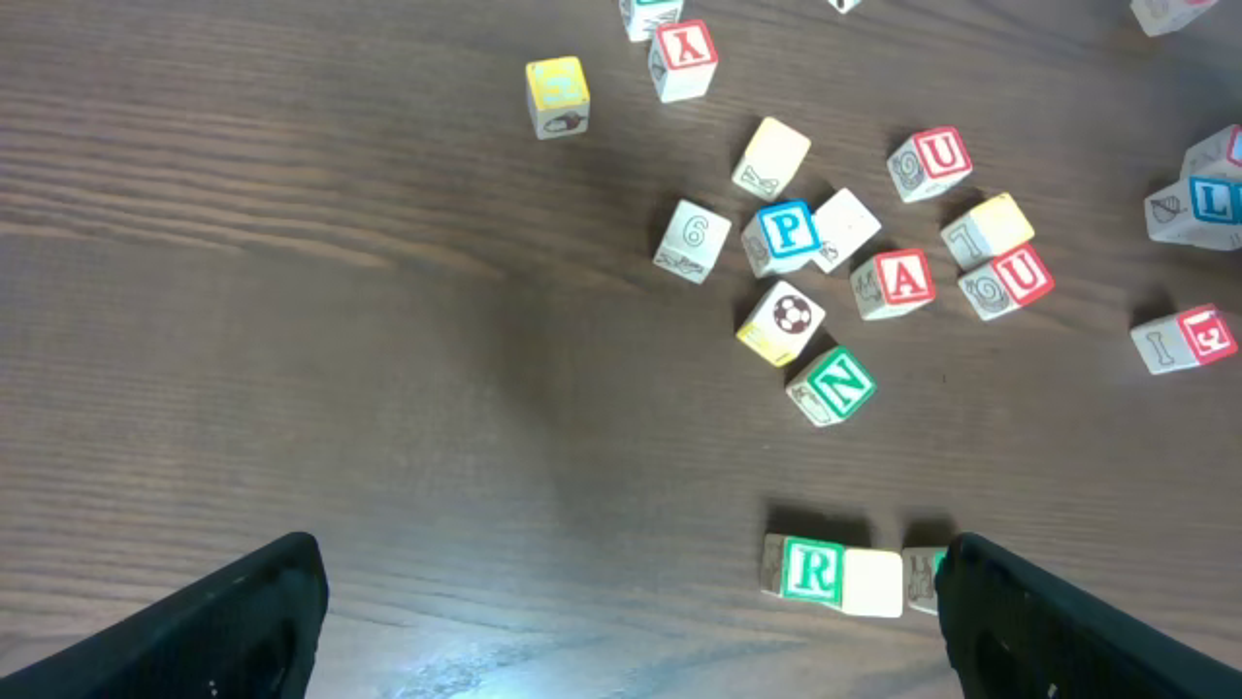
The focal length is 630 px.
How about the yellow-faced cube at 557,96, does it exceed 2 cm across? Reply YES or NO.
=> YES
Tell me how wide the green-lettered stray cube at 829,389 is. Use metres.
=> 0.038
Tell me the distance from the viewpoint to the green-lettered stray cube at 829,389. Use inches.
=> 12.7
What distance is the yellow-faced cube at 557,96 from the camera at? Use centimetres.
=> 34.0
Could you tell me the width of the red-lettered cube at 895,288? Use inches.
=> 1.5
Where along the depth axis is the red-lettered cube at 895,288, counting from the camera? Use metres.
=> 0.338
